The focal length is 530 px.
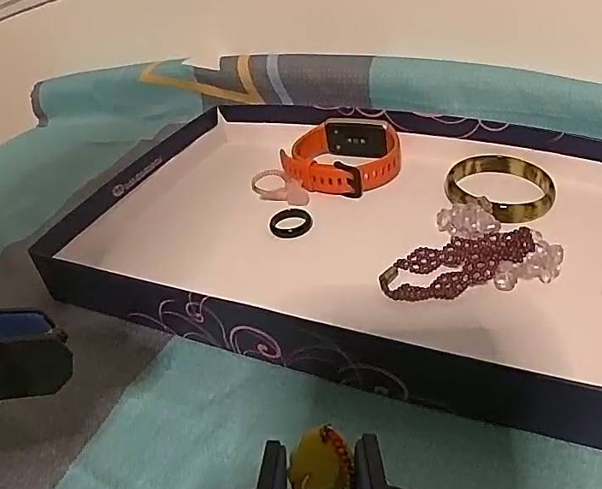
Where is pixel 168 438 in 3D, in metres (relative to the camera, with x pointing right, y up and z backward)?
(-0.050, -0.071, -0.180)

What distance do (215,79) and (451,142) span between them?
0.781ft

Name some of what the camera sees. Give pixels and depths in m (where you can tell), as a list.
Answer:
- dark blue tray [363, 352]: 0.172 m
- black ring [292, 223]
- purple bead bracelet [454, 262]
- orange watch [343, 156]
- brown bangle [500, 185]
- yellow pendant [313, 463]: 0.116 m

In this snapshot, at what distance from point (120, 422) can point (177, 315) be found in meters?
0.05

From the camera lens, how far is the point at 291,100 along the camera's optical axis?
429mm

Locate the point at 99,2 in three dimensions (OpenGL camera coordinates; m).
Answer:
(-0.213, 0.266, -0.490)

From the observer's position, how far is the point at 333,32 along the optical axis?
397mm

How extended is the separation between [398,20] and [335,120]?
0.363 feet

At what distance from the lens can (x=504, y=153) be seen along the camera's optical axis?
295 millimetres

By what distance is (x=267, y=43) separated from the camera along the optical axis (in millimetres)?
431

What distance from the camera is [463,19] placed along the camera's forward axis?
34.2cm

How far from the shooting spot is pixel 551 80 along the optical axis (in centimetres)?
32.3

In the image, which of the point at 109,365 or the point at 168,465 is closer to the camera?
the point at 168,465

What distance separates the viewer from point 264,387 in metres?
0.19

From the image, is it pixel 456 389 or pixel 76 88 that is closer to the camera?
pixel 456 389

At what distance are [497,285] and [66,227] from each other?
0.734 feet

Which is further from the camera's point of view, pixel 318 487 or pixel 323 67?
pixel 323 67

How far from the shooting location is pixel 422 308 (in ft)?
0.71
